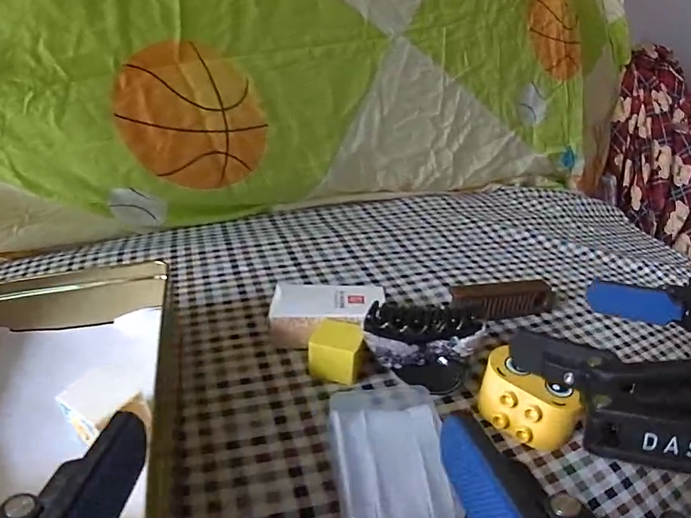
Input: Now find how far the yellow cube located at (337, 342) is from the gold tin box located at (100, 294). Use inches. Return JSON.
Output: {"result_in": 6.8}
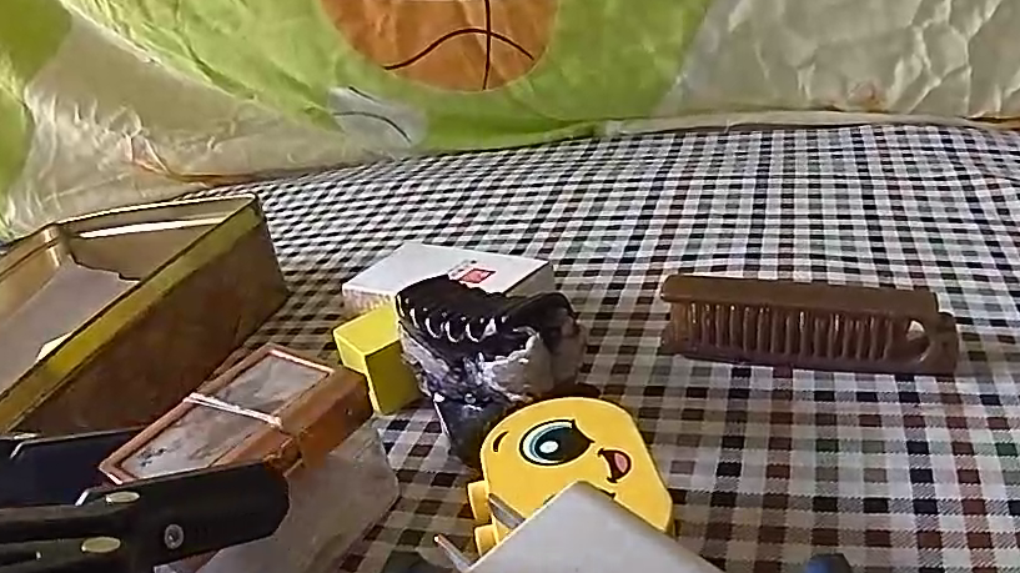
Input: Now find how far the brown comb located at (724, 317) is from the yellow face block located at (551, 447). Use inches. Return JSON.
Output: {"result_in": 3.6}
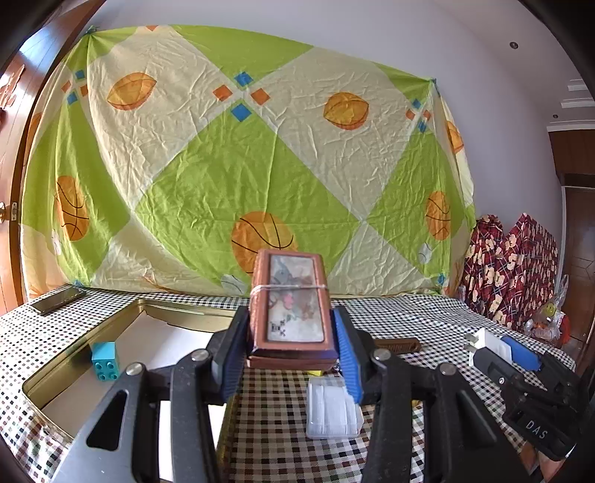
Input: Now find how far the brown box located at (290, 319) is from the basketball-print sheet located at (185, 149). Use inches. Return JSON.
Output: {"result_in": 17.9}
